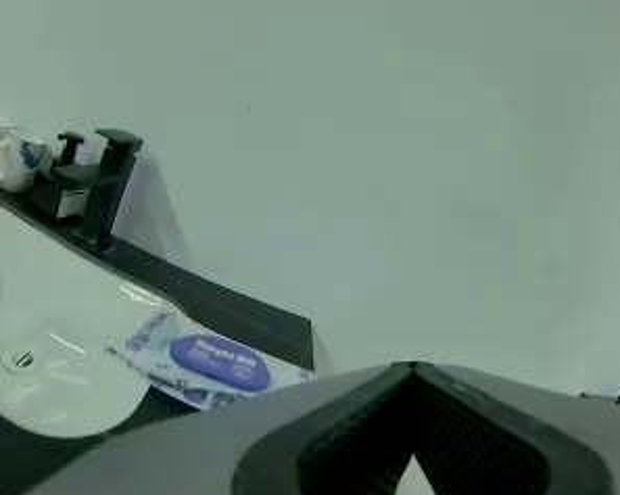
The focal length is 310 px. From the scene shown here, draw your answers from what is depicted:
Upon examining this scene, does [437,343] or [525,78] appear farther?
[437,343]

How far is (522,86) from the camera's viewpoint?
0.466 metres

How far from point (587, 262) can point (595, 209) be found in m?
0.134

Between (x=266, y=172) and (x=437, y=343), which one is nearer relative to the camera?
(x=266, y=172)

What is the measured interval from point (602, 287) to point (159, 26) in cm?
113.2

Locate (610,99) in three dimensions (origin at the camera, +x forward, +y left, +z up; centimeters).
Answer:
(45.2, -66.6, 33.8)

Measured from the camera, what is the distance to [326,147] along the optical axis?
1.705ft

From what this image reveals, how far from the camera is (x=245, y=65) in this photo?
1.587 feet

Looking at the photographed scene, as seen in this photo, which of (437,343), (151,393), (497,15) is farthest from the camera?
(437,343)

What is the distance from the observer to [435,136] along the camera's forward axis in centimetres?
50.7

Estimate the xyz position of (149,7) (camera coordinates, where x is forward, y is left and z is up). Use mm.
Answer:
(454, 301, 392)

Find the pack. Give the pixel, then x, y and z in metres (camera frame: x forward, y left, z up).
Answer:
[207,362], at (0.339, 0.111, -0.121)

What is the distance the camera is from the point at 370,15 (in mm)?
452

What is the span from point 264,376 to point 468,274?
0.441 m

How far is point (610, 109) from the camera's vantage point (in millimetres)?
460

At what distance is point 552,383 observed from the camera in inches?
26.28

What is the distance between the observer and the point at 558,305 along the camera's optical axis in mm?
601

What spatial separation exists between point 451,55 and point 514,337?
63.6cm
